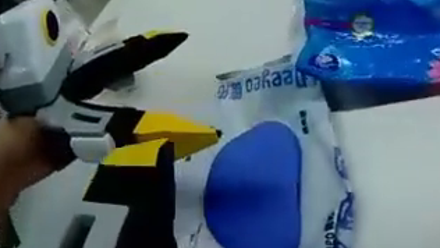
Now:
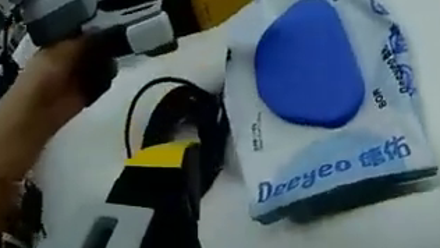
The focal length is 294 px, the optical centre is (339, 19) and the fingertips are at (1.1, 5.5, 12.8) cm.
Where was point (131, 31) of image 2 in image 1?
[75, 143]
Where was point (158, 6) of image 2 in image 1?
[104, 123]
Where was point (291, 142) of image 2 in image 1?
out of view
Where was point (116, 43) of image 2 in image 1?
[64, 143]
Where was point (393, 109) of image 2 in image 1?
out of view
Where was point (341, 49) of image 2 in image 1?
[290, 196]
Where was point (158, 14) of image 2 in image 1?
[101, 136]
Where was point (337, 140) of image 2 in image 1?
out of view
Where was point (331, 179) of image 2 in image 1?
out of view
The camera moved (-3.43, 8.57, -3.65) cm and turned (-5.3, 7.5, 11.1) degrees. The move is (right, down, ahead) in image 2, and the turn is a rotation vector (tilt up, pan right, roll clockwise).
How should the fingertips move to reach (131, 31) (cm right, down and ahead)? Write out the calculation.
Match in image 1: (75, 143)
Lens distortion: too large to triangulate
Depth by eye ≈ 14.7 cm
Right of the camera ≈ -12.7 cm
Down from the camera ≈ 0.7 cm
From the fingertips = (right, down, depth) − fingertips = (-12.7, 0.7, 14.7) − (1.1, 5.5, 12.8) = (-13.8, -4.8, 1.9) cm
Would closing now pinch that exact spot? no
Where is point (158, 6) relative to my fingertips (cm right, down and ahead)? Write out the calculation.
Match in image 1: (104, 123)
Lens distortion: too large to triangulate
Depth by eye ≈ 15.9 cm
Right of the camera ≈ -11.4 cm
Down from the camera ≈ -0.8 cm
From the fingertips = (right, down, depth) − fingertips = (-11.4, -0.8, 15.9) − (1.1, 5.5, 12.8) = (-12.5, -6.3, 3.1) cm
Would closing now pinch that exact spot? no
